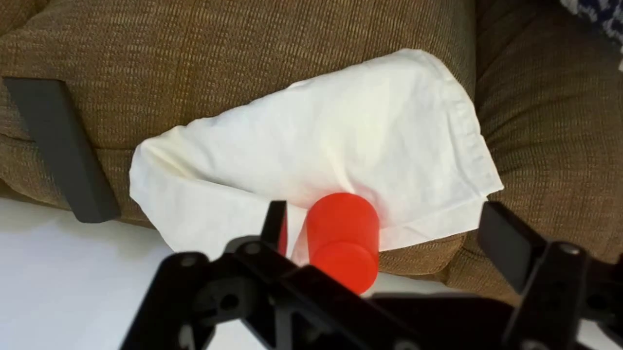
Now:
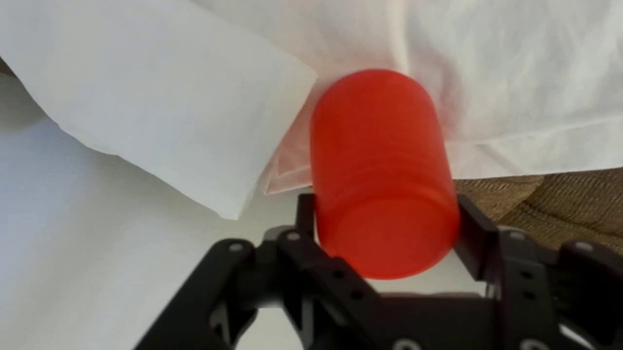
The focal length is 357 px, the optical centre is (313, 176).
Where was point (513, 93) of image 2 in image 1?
[410, 198]
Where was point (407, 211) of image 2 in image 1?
[353, 271]
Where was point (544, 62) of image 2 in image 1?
[420, 182]
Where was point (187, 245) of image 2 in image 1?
hidden
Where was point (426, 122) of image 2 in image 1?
[364, 223]
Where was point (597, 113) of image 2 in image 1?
[454, 202]
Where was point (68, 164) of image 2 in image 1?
hidden
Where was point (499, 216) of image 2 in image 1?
[445, 263]
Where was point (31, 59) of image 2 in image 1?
[171, 225]
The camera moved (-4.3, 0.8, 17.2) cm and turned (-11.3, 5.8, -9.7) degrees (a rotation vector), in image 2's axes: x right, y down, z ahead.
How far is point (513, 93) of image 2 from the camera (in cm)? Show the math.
In image 1: (410, 198)
Lens distortion: small
Corrected for the turn = (410, 198) rotated by (11.3, -5.8, 9.7) degrees = (373, 141)
Shift in x = 373 - 513 = -140 px
Pixels from centre = 373 - 313 = 60 px
Depth = (focal length × move right - pixels from centre × move ahead) / shift = (357 × (-4.3) - 60 × 17.2) / (-140) = (-1535.1 - 1032) / (-140) = -2567.1 / (-140) = 18.3 cm
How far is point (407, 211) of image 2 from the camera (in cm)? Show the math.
In image 1: (353, 271)
Lens distortion: small
Corrected for the turn = (353, 271) rotated by (11.3, -5.8, 9.7) degrees = (306, 201)
Shift in x = 306 - 407 = -101 px
Pixels from centre = 306 - 313 = -7 px
Depth = (focal length × move right - pixels from centre × move ahead) / shift = (357 × (-4.3) - (-7) × 17.2) / (-101) = (-1535.1 - (-120.4)) / (-101) = -1414.7 / (-101) = 14.0 cm
